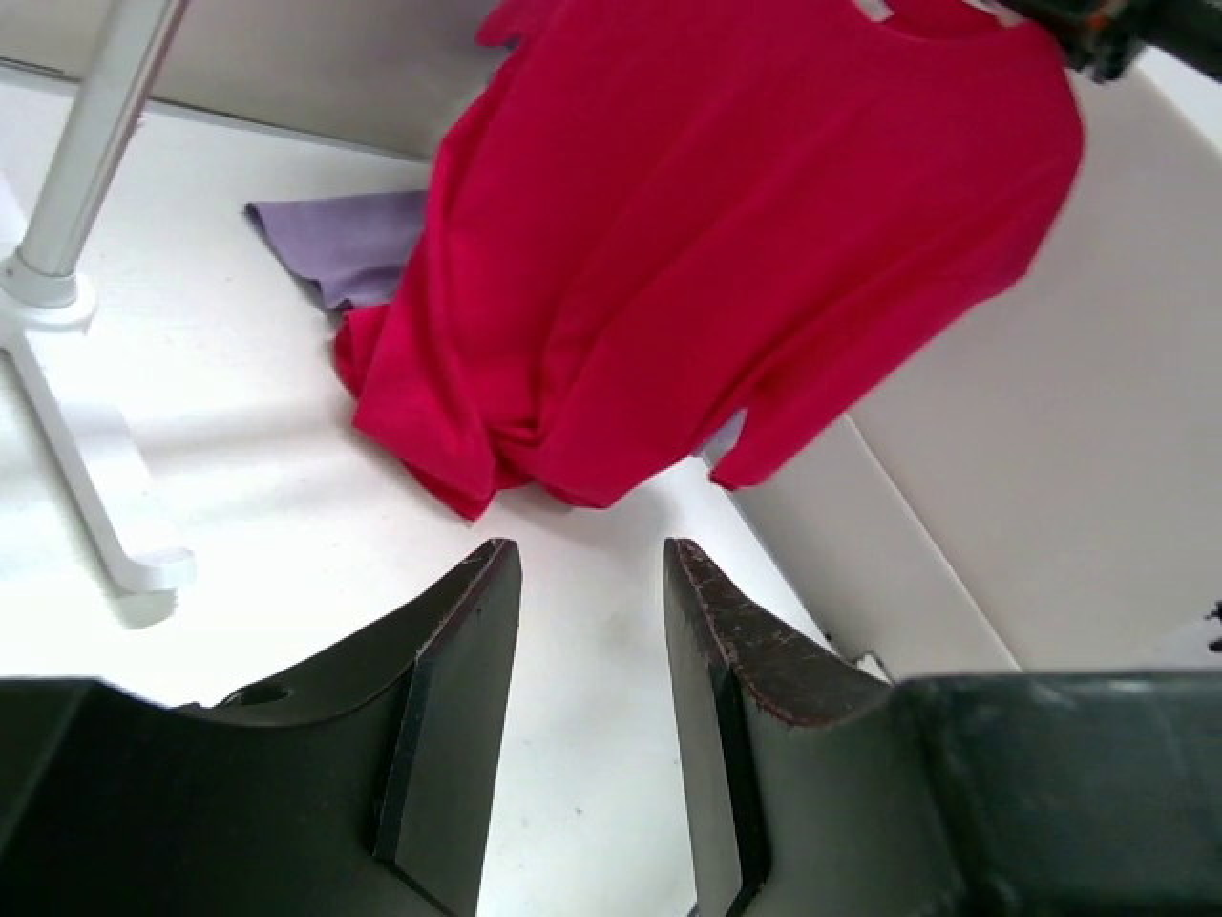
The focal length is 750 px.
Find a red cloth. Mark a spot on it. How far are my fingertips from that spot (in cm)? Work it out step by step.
Where the fingertips would meet: at (586, 550), depth ≈ 14.9 cm
Red cloth: at (711, 209), depth ≈ 53.4 cm
Forward = object depth - fingertip depth = 53.4 - 14.9 = 38.5 cm
Right of the fingertips ≈ 7.4 cm
Down from the fingertips ≈ -20.2 cm
Straight-line distance = sqrt(forward^2 + right^2 + down^2) = sqrt(38.5^2 + 7.4^2 + (-20.2)^2) = 44.1 cm
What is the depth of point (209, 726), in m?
0.04
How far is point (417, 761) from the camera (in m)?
0.08
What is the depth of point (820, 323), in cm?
50.0
